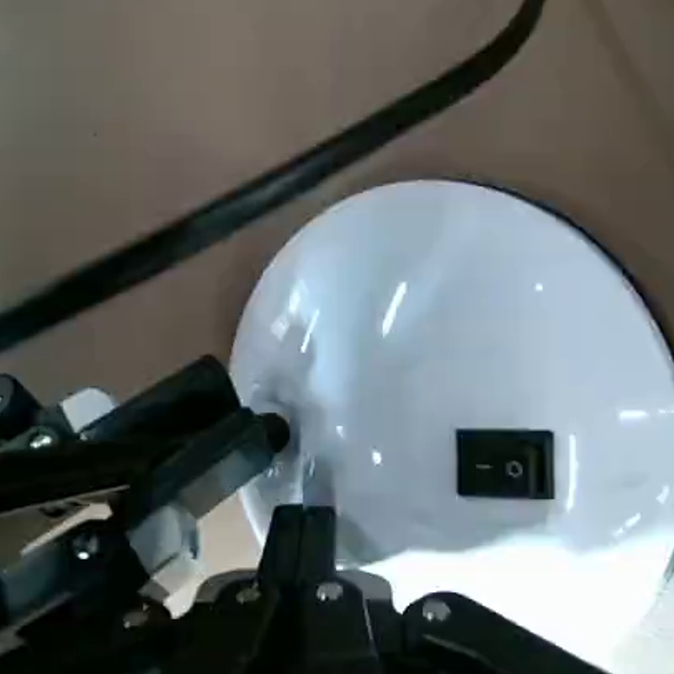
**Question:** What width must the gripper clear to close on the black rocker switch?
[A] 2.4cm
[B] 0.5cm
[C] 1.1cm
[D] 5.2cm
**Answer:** A

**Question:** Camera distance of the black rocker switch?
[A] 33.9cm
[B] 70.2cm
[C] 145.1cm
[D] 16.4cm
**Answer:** D

